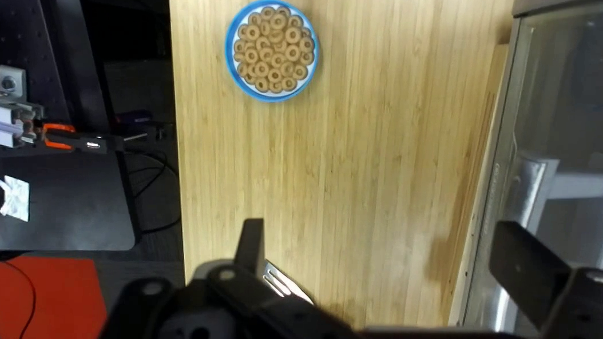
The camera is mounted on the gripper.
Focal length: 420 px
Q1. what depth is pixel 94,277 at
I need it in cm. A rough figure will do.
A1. 150 cm from the camera.

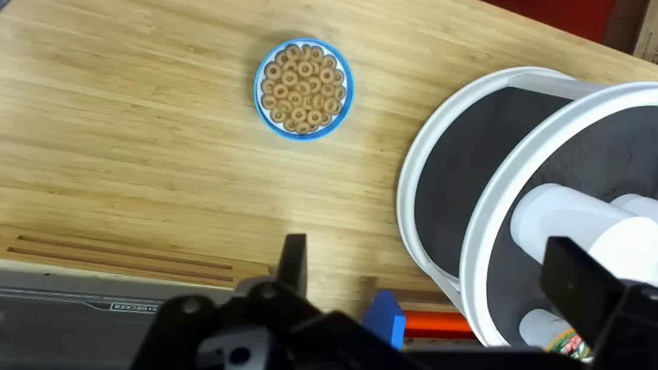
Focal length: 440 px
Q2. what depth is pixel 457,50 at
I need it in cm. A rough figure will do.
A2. 49 cm from the camera.

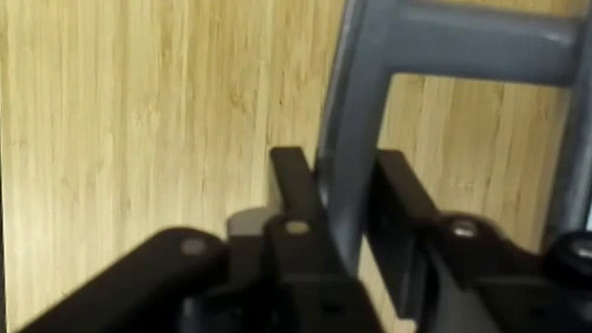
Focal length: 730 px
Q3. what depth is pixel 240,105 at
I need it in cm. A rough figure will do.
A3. 42 cm from the camera.

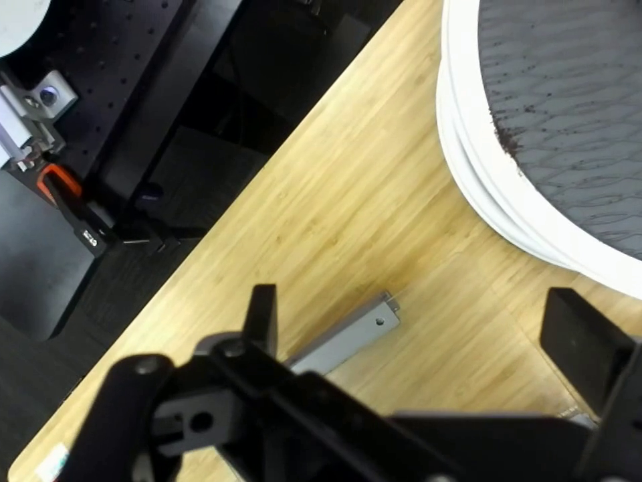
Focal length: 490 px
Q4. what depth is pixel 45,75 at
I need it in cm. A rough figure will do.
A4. 47 cm from the camera.

